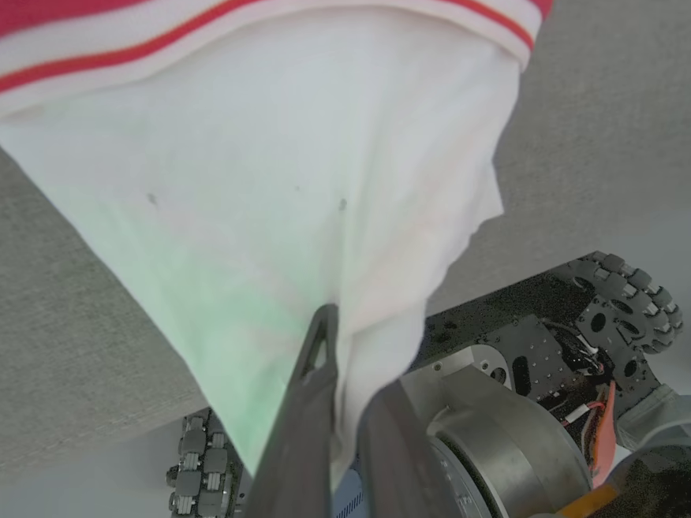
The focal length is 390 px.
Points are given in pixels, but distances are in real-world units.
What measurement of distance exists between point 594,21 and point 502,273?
0.107 metres

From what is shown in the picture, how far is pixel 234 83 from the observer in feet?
0.371

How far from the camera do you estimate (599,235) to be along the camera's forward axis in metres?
0.185

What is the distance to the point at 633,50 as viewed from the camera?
154 mm

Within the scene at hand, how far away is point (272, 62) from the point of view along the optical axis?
0.113 m

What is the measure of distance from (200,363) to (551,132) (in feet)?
0.526

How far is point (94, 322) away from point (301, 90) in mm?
112

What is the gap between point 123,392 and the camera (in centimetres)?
15.2

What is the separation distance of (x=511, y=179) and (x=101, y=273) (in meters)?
0.163

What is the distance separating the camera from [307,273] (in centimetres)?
11.9

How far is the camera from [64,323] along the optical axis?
13.8cm

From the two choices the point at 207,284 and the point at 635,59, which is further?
the point at 635,59

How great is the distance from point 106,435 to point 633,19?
0.270 metres

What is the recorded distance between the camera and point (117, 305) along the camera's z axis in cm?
14.1

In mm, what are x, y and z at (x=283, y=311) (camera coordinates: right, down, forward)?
(-19, 16, 118)

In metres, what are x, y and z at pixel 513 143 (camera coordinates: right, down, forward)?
(0.068, -0.047, 0.155)

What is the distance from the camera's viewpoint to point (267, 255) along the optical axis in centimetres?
12.0

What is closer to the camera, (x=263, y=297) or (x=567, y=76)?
(x=263, y=297)

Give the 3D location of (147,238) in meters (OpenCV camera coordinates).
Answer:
(-0.060, -0.006, 0.116)

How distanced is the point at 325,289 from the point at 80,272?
0.289ft

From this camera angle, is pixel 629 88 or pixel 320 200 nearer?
pixel 320 200
